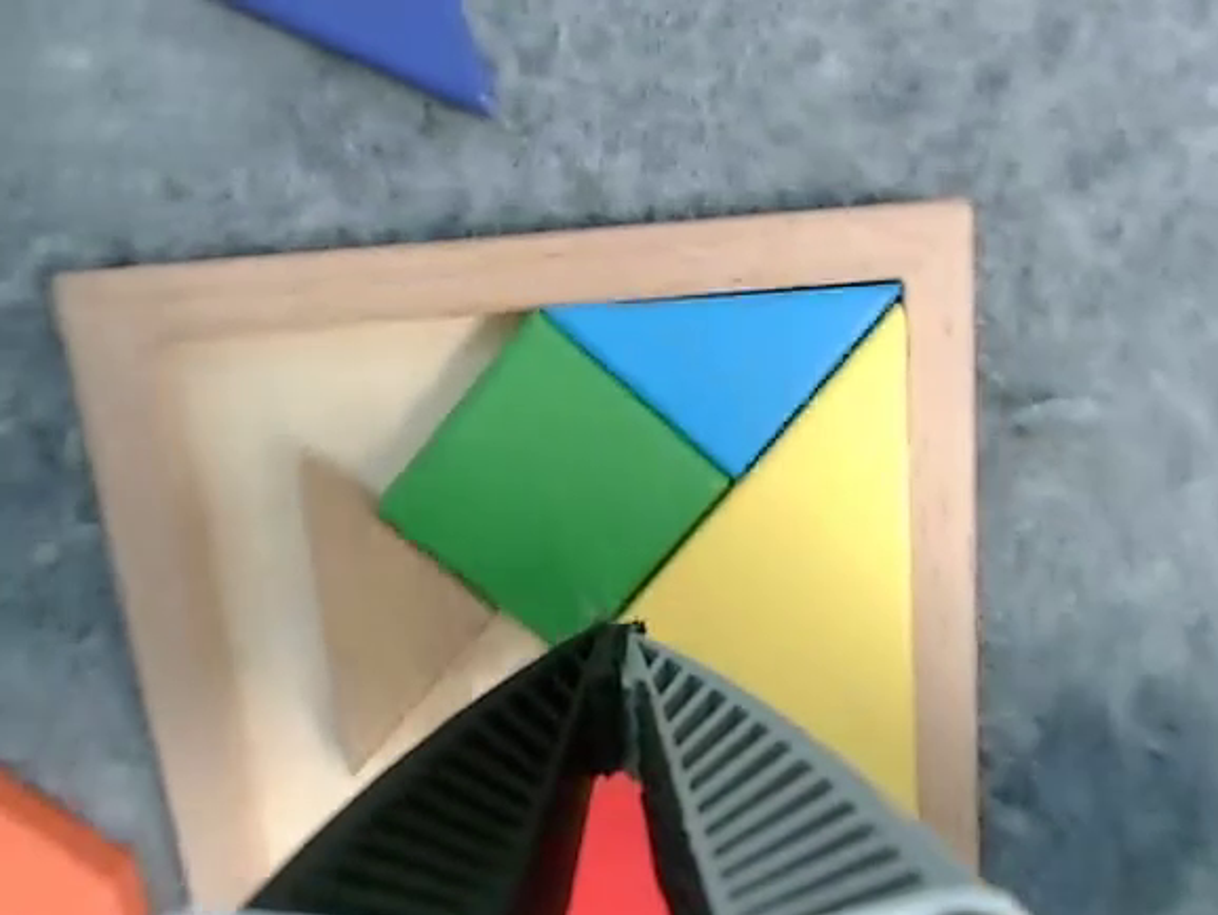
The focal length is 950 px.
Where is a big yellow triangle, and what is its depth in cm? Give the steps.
Location: (789, 591)
Edges: (667, 565), (910, 559)
Span in the image = √((910 - 667)² + (565 - 559)²) = 243 px
True span ≈ 3.4 cm
Depth = focal length · true span / span in the image = 950 · 3.4 / 243 = 13.3 cm
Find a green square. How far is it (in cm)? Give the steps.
Location: (551, 494)
Edges: (454, 410), (646, 577)
Span in the image = √((646 - 454)² + (577 - 410)²) = 254 px
True span ≈ 3.5 cm
Depth = focal length · true span / span in the image = 950 · 3.5 / 254 = 13.1 cm
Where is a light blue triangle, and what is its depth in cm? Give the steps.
Location: (723, 367)
Edges: (722, 296), (735, 475)
Span in the image = √((735 - 722)² + (475 - 296)²) = 179 px
True span ≈ 2.4 cm
Depth = focal length · true span / span in the image = 950 · 2.4 / 179 = 12.7 cm
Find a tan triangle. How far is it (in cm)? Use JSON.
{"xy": [395, 616], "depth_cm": 13.9}
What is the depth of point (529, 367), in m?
0.128
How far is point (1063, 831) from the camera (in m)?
0.154
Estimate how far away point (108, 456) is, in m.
0.131
